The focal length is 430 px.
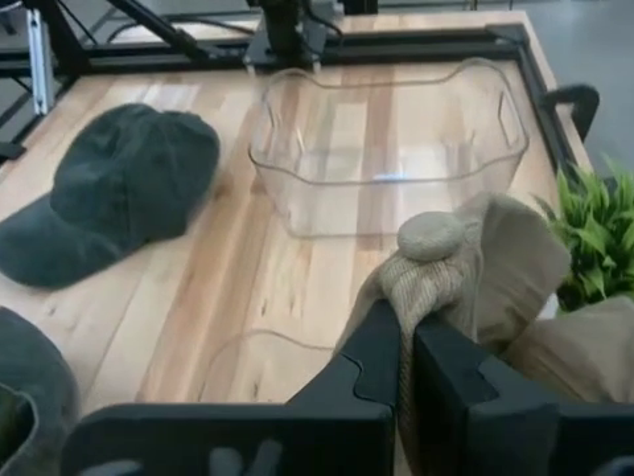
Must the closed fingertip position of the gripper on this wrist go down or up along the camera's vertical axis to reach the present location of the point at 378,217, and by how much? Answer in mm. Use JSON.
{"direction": "up", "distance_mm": 42}

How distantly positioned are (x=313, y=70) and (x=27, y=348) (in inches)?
20.84

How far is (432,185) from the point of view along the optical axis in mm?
485

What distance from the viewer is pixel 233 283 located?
439 millimetres

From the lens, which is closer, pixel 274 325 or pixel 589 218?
pixel 589 218

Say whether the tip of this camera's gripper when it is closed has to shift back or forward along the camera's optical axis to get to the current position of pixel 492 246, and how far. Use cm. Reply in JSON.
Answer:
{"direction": "forward", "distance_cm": 2.5}

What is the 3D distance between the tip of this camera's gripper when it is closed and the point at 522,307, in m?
0.067

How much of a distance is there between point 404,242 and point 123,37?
2.862 feet

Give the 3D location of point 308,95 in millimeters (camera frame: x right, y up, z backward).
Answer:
(-11, 211, -642)

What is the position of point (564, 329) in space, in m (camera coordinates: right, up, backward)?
(0.099, -0.037, -0.162)

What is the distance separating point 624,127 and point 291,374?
2.006 m

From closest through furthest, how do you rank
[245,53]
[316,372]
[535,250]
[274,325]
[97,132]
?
[535,250], [316,372], [274,325], [97,132], [245,53]

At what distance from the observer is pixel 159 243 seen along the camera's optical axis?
0.488 m

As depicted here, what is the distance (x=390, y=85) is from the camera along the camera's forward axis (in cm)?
63.4

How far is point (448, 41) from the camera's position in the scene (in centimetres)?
67.2

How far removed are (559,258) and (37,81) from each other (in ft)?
2.600

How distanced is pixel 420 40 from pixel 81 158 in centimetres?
52.1

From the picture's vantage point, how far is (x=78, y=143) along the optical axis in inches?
20.31

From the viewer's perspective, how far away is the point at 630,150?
1.636 metres

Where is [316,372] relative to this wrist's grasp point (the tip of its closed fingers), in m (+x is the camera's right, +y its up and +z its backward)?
(-0.021, -0.095, -0.258)

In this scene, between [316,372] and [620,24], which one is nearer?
[316,372]

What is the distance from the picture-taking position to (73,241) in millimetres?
465

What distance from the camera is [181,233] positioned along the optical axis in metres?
0.489

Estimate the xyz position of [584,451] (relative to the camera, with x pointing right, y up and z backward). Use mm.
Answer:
(23, -18, -34)

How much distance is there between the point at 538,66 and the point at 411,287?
63.2cm

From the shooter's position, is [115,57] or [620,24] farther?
[620,24]

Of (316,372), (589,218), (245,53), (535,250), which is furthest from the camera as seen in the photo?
(245,53)
